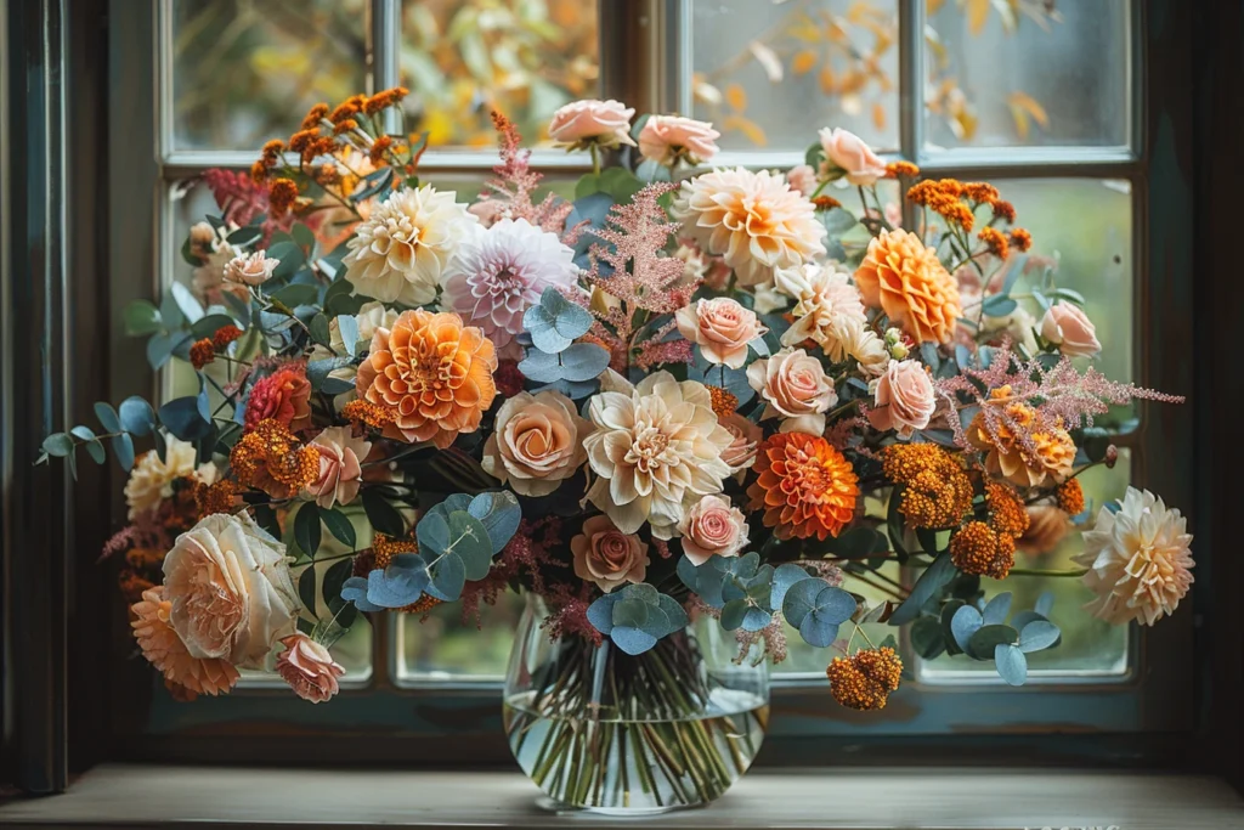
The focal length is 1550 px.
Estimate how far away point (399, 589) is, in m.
0.996
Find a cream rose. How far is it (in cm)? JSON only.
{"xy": [228, 589], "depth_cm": 100.0}
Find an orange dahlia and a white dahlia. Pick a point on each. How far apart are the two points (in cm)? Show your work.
Orange dahlia: at (429, 376), depth ≈ 99.4 cm
White dahlia: at (655, 452), depth ≈ 98.9 cm
Gap across the image ≈ 15.2 cm
Depth gap = 99.4 − 98.9 = 0.5 cm
Total distance = √(gap across the image² + depth gap²) = √(15.2² + 0.5²) = 15.2 cm
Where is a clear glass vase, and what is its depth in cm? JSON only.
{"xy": [633, 716], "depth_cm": 112.0}
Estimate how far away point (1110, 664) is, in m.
1.322
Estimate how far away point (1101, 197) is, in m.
1.322
